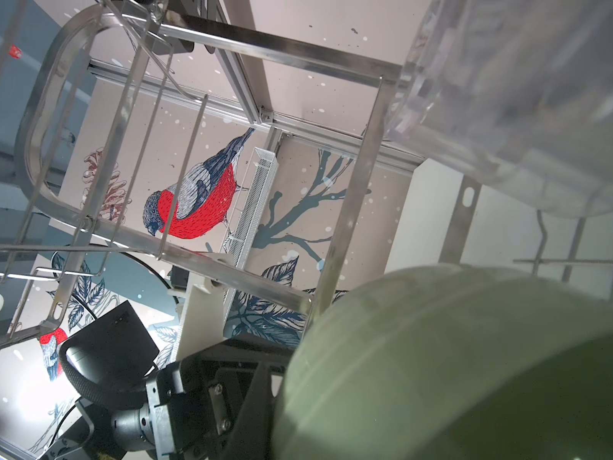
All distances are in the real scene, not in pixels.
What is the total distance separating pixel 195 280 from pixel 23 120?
17.8 cm

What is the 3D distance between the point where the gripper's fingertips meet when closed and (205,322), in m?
0.150

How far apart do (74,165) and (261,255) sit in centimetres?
62.2

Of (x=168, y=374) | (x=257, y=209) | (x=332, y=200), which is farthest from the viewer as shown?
(x=332, y=200)

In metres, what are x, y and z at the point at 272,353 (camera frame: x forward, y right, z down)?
(0.186, -0.025, 0.083)

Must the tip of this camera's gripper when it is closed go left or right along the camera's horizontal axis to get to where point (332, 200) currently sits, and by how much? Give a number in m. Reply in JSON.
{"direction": "right", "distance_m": 0.073}

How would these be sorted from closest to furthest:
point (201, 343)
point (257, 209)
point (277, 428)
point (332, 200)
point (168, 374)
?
1. point (277, 428)
2. point (168, 374)
3. point (201, 343)
4. point (257, 209)
5. point (332, 200)

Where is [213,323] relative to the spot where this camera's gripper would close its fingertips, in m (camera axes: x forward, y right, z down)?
(0.133, -0.075, 0.030)

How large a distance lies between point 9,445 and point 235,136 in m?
1.013

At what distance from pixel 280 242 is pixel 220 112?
1.219ft

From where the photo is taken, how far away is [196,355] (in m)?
0.181

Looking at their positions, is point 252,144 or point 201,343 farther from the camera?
point 252,144

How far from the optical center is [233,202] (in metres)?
0.689

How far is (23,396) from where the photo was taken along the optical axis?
0.664 m

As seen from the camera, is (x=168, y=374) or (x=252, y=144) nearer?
(x=168, y=374)

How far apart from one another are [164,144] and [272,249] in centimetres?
42.1

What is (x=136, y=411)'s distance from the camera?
8.23 inches

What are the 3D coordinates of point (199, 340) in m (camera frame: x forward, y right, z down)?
(0.214, -0.092, 0.088)

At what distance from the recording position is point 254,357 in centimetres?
18.4

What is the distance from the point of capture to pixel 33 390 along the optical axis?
2.182 ft

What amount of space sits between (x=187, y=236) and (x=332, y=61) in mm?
636

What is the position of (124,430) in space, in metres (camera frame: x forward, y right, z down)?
(0.214, -0.159, 0.163)

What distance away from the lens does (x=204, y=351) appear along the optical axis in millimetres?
185

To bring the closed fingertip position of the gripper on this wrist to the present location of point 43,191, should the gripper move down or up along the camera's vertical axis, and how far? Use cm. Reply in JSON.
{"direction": "up", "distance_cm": 7.7}

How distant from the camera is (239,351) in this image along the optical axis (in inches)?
7.44

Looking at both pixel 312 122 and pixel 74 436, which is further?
pixel 312 122

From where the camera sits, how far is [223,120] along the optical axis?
2.296ft
